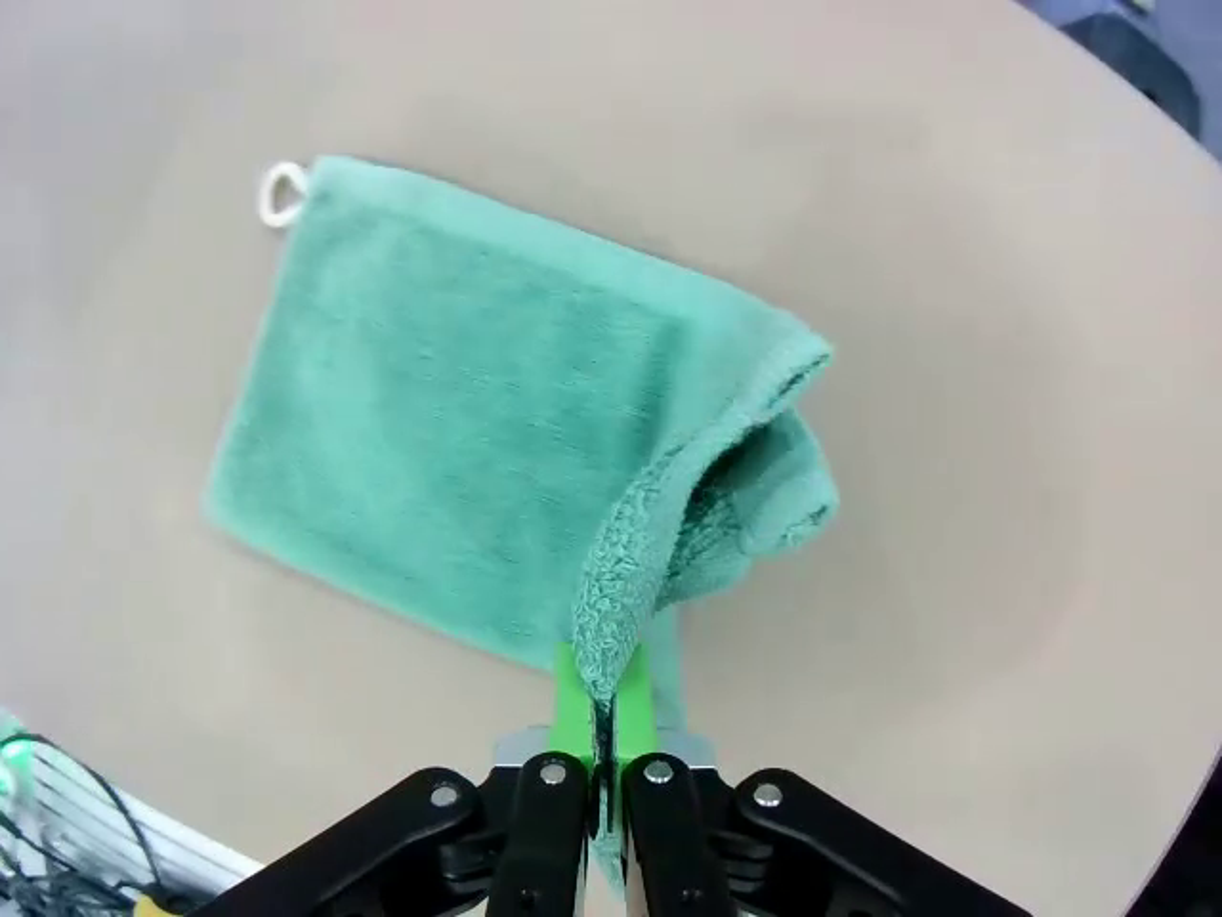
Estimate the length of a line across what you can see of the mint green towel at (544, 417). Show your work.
Physical span ≈ 17.9 cm
Edge pixels: (464, 640), (607, 243)
Span in pixels = √((607 − 464)² + (640 − 243)²) = 422 px
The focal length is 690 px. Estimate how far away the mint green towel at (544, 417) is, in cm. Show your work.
Distance from the camera = focal length × physical span ÷ span in pixels = 690 × 17.9 ÷ 422 = 29.3 cm
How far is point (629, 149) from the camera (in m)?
0.27
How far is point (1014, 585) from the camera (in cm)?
30.0
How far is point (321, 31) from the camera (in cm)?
25.4
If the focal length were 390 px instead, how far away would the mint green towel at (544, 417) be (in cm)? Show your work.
Distance from the camera = focal length × physical span ÷ span in pixels = 390 × 17.9 ÷ 422 = 16.5 cm
